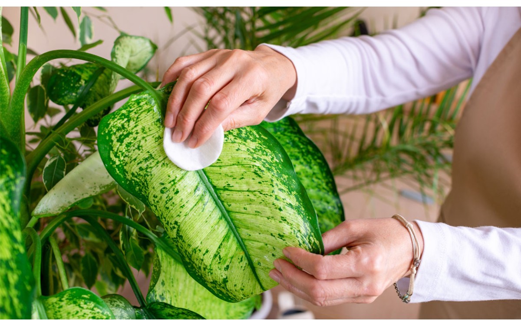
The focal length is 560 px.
- the bracelet seen at <415, 261> tip-to-tip length: 71 millimeters
